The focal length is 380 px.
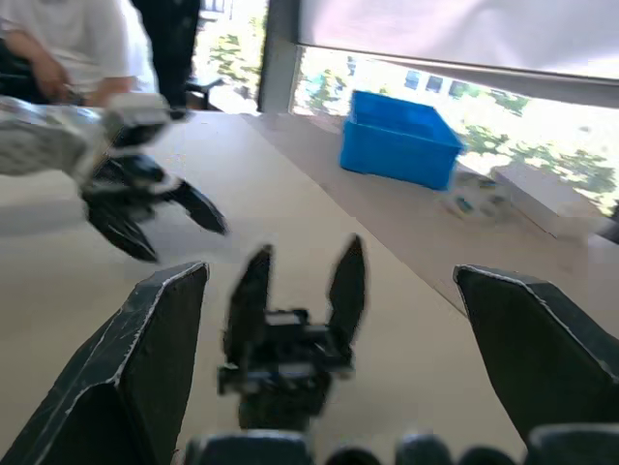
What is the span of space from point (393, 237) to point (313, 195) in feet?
0.44

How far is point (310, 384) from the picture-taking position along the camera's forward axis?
209 mm

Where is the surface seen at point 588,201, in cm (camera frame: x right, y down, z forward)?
(43.8, -4.8, 59.2)

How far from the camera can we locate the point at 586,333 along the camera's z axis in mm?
64

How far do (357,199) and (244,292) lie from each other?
0.38 meters

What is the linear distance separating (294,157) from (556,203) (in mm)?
430

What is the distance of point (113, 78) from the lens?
1002 millimetres

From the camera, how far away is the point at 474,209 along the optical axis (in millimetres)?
590

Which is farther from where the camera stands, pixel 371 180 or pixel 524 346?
pixel 371 180

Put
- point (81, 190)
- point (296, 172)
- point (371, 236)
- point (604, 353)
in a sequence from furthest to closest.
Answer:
1. point (296, 172)
2. point (371, 236)
3. point (81, 190)
4. point (604, 353)

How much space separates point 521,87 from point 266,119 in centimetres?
53.5

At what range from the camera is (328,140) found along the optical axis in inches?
30.68

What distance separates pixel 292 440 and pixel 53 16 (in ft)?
4.12

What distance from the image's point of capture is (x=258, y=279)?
0.625 feet

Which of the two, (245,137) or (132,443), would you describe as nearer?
(132,443)

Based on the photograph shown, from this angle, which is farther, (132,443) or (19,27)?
(19,27)

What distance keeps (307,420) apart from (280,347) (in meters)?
0.06

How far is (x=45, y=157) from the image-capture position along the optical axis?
12.72 inches

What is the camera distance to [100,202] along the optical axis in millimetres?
310

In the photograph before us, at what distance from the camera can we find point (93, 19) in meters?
0.95

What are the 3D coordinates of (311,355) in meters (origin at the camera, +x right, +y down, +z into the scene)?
(0.000, 0.068, 0.208)

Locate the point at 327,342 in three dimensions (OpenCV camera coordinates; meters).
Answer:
(0.009, 0.062, 0.213)

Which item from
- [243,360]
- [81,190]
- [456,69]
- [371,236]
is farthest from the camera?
[456,69]
